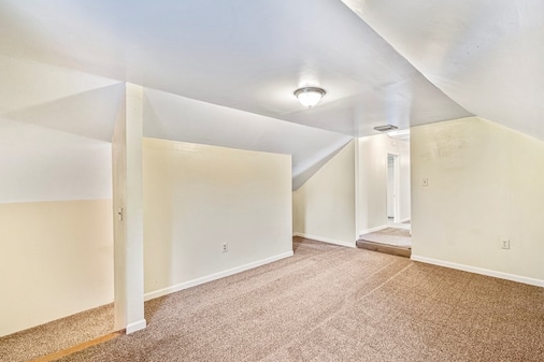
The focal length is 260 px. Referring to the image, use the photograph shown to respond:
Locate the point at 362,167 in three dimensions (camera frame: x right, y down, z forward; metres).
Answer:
(1.81, -0.26, 4.85)

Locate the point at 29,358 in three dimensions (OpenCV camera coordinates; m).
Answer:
(-1.95, 1.45, 2.26)

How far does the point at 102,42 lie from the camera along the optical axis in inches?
65.5

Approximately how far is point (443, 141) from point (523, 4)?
118 inches

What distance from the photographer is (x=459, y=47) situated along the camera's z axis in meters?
1.25

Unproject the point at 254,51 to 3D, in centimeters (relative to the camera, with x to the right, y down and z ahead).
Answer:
(-10, -83, 169)

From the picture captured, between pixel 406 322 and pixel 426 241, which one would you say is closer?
pixel 406 322

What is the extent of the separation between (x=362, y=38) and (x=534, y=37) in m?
0.80

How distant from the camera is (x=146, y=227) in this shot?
9.47 feet

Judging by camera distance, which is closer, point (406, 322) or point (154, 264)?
point (406, 322)

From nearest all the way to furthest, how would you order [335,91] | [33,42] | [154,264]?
[33,42], [335,91], [154,264]

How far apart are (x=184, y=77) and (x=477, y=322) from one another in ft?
10.4

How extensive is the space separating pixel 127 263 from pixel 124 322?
536 millimetres

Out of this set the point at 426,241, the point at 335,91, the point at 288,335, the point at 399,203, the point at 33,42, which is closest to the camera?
the point at 33,42

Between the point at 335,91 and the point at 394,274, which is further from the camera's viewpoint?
the point at 394,274

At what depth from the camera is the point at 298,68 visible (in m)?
1.90

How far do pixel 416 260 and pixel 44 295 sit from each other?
4.57m

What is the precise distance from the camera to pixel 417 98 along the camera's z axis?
8.11ft

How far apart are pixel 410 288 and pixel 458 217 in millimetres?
1315

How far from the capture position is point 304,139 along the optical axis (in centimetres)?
401

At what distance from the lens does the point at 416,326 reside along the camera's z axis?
1.99m

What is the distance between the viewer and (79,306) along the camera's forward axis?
3042mm

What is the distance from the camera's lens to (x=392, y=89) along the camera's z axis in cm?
227
